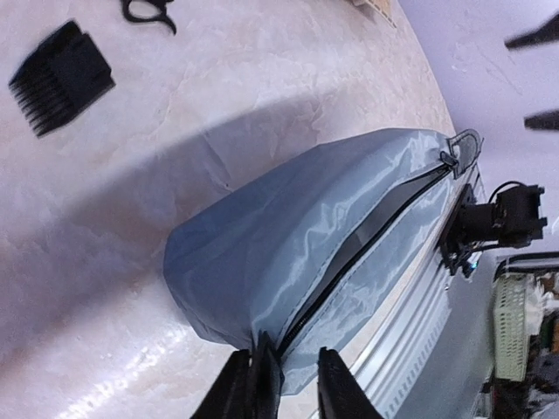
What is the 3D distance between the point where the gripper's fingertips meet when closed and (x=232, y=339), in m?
0.02

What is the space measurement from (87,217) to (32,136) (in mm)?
56

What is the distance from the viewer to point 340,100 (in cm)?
28.7

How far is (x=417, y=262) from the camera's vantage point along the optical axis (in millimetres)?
354

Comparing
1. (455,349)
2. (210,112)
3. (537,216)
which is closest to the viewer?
(210,112)

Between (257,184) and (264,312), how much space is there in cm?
11.7

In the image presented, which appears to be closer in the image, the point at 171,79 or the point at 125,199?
the point at 125,199

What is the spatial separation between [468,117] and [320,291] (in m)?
0.62

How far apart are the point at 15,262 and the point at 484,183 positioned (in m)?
0.77

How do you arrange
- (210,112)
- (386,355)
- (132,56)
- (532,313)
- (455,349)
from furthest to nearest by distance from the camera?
(532,313)
(455,349)
(386,355)
(210,112)
(132,56)

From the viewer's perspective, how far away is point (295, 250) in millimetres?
105

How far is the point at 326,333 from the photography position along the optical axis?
0.11 meters

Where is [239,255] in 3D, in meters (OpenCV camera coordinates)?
(-0.015, 0.017, 0.113)

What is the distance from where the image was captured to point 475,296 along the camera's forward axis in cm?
50.3

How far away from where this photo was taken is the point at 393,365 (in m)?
0.30

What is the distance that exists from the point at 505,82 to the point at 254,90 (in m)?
0.54

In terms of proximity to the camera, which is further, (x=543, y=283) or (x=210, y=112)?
(x=543, y=283)

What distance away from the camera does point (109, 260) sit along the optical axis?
14.9 cm

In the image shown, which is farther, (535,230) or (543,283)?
(543,283)

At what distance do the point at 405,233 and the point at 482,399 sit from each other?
766 millimetres

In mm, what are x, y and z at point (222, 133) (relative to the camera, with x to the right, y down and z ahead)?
(-39, -51, 202)

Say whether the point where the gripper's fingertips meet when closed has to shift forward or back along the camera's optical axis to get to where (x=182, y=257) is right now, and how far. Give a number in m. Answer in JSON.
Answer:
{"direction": "forward", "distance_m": 0.061}

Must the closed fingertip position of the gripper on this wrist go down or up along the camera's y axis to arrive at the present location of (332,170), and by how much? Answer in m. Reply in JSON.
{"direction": "up", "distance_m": 0.069}

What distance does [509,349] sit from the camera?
0.57 meters

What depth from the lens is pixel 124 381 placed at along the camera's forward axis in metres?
0.14

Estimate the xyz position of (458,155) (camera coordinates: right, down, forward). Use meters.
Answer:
(0.124, -0.038, 0.190)

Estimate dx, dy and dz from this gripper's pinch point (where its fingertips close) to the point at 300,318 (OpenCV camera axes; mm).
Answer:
(5, -14, 5)
